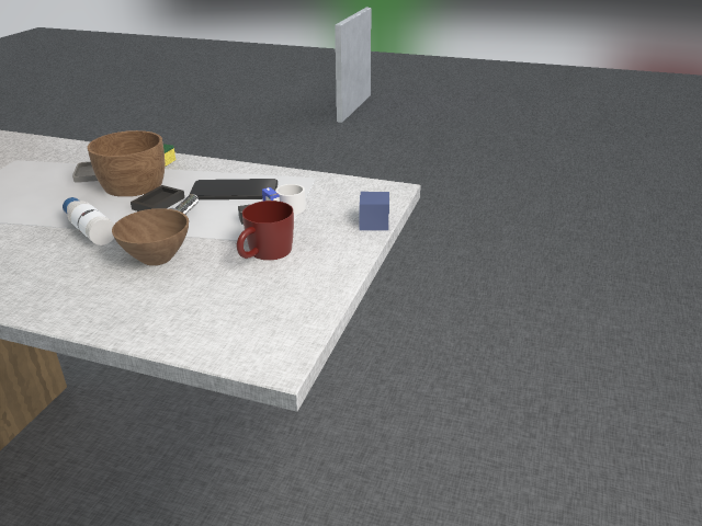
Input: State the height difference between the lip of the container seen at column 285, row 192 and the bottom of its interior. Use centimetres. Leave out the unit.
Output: 3.1
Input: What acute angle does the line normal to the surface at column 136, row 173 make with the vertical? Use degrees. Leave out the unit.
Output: 84
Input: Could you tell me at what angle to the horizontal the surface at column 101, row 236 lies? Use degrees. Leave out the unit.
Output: 90
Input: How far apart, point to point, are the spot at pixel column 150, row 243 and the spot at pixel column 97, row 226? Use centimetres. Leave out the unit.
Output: 14.2
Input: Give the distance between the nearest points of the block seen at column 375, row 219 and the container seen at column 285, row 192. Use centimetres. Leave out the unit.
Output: 9.8
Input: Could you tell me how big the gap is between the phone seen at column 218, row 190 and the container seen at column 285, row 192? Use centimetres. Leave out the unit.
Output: 2.8
